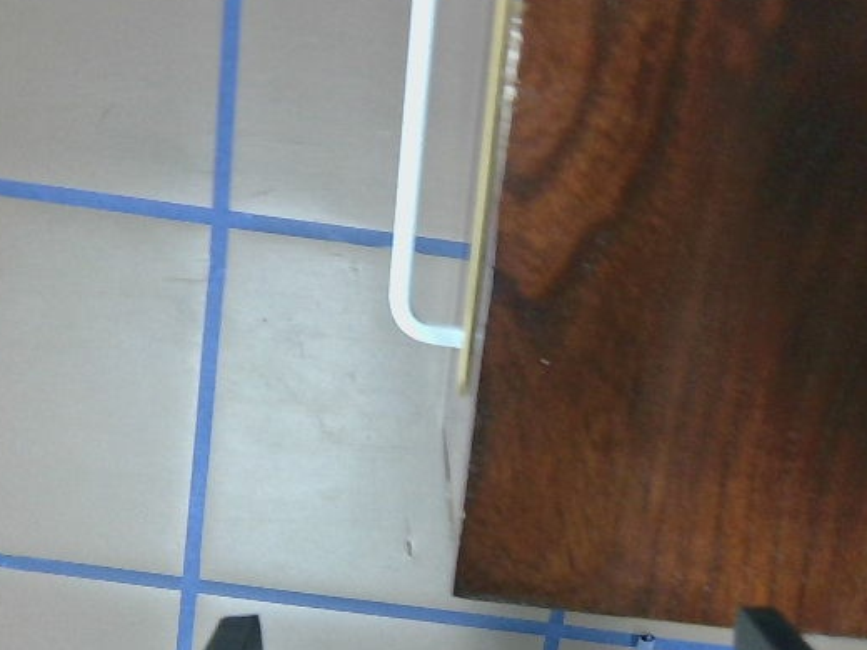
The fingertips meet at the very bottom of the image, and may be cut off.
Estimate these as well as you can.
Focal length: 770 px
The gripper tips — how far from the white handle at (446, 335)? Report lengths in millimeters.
163 millimeters in a straight line.

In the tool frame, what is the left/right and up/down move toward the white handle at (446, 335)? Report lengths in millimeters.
Go 8 millimeters left and 46 millimeters up.

